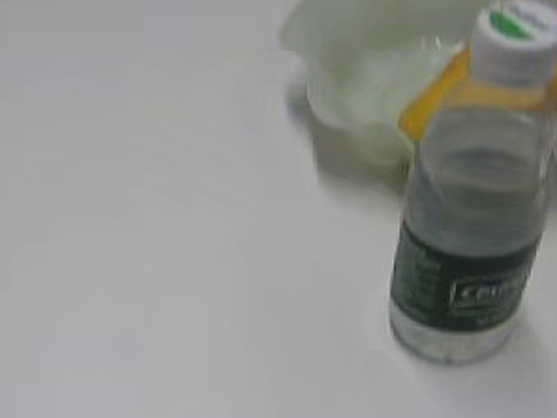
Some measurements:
For a person standing where the camera is and facing the same way, which hand, right or left, is nearer to the bottle near (x=473, y=222)?
[A] right
[B] left
[A]
After the wrist spins the camera 360 degrees about its viewing axis, where does the bottle near (x=473, y=222) appear, right or left?
[A] right
[B] left
[A]
